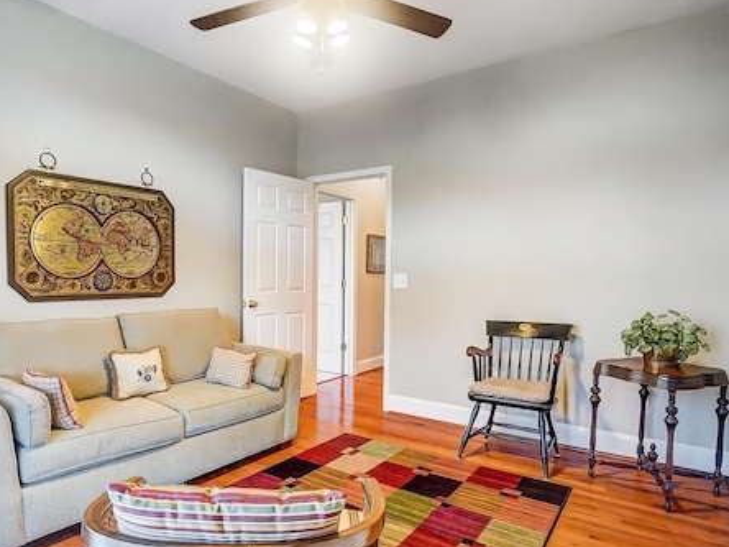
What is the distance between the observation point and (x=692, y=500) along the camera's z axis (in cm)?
259

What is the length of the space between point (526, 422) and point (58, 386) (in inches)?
117

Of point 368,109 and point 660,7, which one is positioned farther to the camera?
point 368,109

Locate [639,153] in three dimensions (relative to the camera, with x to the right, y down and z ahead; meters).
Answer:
(1.72, -0.74, 3.21)

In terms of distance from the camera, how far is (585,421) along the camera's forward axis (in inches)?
131

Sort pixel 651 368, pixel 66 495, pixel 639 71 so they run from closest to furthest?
pixel 66 495 → pixel 651 368 → pixel 639 71

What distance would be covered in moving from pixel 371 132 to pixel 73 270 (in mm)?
2598

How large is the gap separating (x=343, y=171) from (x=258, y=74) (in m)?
1.08

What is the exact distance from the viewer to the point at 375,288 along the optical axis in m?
6.16

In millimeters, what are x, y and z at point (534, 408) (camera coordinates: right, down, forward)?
(985, 793, 2865)

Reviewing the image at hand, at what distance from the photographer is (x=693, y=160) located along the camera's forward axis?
3049mm

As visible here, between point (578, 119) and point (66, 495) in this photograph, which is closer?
point (66, 495)

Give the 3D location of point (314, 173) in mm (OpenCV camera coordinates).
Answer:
(-485, -936, 4623)

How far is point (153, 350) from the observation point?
288 cm

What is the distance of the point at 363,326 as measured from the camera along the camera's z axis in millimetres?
5912

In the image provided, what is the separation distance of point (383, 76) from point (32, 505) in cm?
353

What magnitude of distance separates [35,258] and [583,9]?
11.5ft

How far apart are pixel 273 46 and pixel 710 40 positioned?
265 cm

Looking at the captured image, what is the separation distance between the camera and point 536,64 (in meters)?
3.56

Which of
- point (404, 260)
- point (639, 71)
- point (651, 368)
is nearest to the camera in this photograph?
point (651, 368)

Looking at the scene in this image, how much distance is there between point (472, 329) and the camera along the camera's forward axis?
3766mm

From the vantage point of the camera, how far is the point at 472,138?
12.5 feet

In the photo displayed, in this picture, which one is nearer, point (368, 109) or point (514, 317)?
point (514, 317)
